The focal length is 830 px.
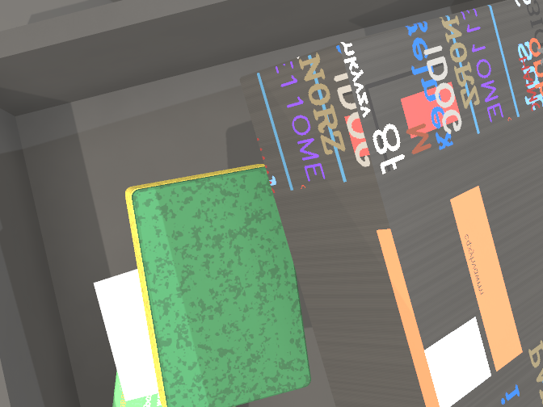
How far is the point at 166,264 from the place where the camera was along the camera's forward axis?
0.388 m

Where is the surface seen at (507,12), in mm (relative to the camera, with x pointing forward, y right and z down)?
(384, 109, -88)

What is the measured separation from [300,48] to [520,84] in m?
0.180

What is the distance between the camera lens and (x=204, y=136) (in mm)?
527

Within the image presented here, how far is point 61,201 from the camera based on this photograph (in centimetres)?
52.6

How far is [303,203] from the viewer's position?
35.3 centimetres

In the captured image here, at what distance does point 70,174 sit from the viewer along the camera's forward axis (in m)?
0.527

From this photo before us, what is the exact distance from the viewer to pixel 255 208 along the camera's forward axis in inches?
15.76

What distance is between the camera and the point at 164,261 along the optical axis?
38.7cm

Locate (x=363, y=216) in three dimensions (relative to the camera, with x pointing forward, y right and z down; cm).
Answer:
(32.9, 3.6, 0.5)

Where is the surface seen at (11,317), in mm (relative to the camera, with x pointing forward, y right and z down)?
(433, -136, 60)

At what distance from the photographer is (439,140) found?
0.344 meters

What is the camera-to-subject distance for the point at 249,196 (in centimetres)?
39.9

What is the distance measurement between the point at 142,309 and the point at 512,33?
0.234m
